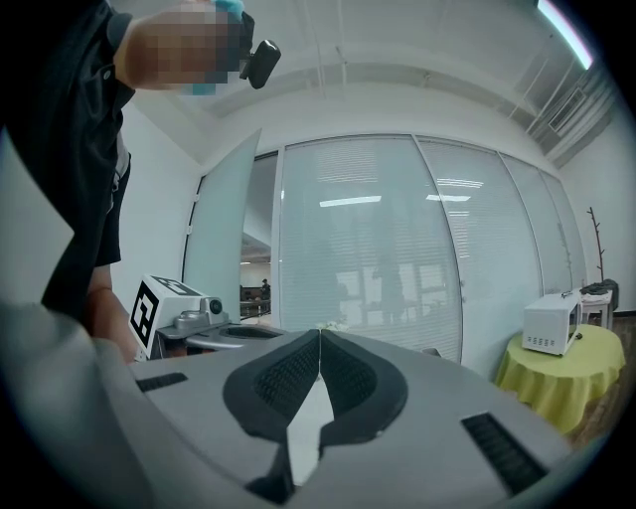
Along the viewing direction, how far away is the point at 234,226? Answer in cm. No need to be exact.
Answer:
73 cm
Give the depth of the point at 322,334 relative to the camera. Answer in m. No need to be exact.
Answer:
0.11 m
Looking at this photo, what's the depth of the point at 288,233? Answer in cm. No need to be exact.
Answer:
93 cm
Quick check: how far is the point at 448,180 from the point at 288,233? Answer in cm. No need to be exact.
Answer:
121 cm
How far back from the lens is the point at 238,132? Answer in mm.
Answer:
1297 mm
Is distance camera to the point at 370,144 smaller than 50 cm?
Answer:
no
